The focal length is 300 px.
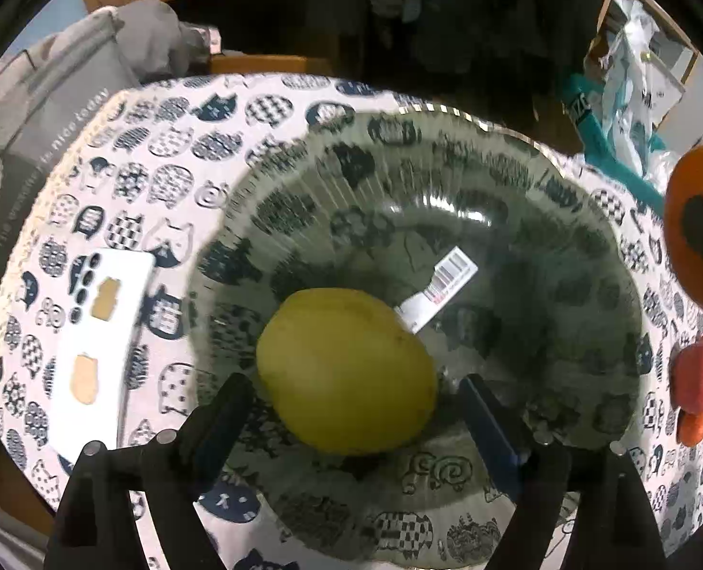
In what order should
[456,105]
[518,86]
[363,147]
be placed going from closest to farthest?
[363,147]
[518,86]
[456,105]

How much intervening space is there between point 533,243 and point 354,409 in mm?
166

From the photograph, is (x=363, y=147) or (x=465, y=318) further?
(x=363, y=147)

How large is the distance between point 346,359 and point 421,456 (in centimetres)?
9.2

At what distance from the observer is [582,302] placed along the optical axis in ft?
0.513

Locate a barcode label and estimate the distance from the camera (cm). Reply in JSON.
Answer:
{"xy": [445, 282], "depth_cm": 17.2}

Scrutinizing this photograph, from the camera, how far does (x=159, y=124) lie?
200 millimetres

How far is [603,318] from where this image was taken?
150 millimetres

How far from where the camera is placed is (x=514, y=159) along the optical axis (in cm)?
16.2

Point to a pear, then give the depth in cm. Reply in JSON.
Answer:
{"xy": [346, 370], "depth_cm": 9.4}

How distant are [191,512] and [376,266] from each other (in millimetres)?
156

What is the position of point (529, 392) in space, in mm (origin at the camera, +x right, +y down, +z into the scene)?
(110, 66, 148)

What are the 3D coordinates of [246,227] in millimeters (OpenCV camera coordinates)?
(-65, -36, 172)

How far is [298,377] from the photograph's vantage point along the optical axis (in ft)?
0.310

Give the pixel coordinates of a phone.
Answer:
(99, 345)

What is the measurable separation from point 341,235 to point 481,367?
118 mm

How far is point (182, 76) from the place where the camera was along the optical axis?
421 mm

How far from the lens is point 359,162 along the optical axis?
0.630 feet

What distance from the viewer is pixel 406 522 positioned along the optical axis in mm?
120

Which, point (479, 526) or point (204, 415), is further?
point (479, 526)

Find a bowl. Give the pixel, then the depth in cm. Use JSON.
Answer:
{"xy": [571, 203], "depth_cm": 14.5}
